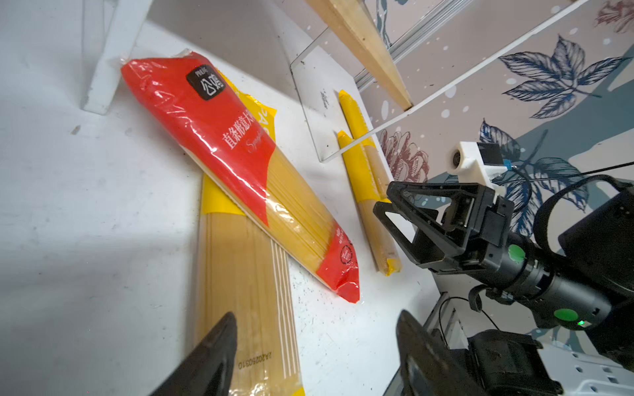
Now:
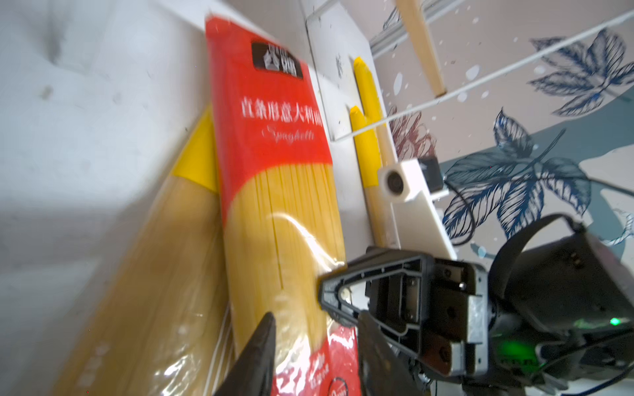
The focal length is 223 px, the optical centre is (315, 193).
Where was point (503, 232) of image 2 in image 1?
hidden
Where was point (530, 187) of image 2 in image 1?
[526, 189]
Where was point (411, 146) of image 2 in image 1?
[405, 164]
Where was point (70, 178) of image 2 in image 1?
[89, 190]
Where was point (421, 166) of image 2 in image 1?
moved
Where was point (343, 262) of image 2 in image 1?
moved
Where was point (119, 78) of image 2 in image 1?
[130, 117]
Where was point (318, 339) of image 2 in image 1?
moved
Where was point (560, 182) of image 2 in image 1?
[554, 181]
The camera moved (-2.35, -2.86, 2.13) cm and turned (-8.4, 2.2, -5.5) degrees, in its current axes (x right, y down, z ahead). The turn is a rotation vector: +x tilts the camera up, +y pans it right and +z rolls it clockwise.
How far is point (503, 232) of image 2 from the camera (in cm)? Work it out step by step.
Match in image 1: hidden, so can't triangulate
Depth ~ 57.9 cm
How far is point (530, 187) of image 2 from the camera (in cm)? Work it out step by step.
Match in image 1: (526, 189)
Lens distortion: small
Corrected for the turn = (526, 189) rotated by (8.4, -2.2, 5.5) degrees = (513, 176)
Parallax in x = 513 - 530 = -17 px
Pixels from centre = 513 - 315 = 198 px
Depth = (focal length * move right - pixels from centre * move ahead) / parallax = (223 * (-2.35) - 198 * 2.13) / (-17) = (-524.05 - 421.74) / (-17) = -945.79 / (-17) = 55.6 cm
